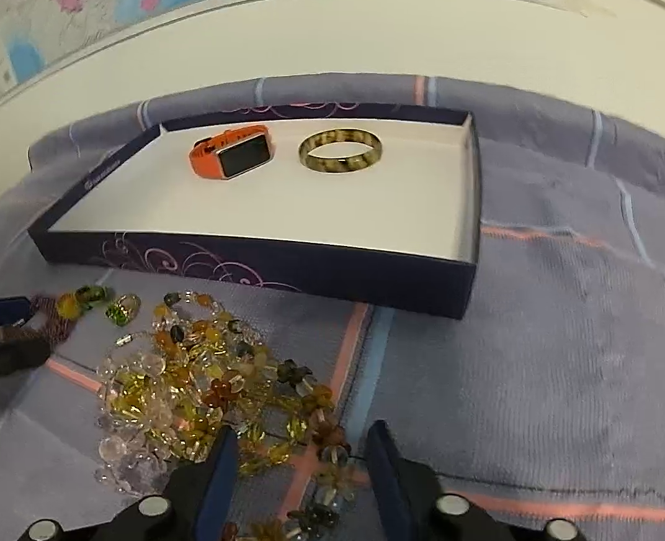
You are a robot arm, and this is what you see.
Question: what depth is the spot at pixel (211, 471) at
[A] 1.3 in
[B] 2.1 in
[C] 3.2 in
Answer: C

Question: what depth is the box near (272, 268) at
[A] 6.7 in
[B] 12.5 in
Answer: A

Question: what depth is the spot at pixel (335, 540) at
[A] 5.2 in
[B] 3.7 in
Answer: B

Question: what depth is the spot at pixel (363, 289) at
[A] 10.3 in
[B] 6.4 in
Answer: B

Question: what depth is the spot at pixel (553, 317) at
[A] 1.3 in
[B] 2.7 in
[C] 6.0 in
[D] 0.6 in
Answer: C

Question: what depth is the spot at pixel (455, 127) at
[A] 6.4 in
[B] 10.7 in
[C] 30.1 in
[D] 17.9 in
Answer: B

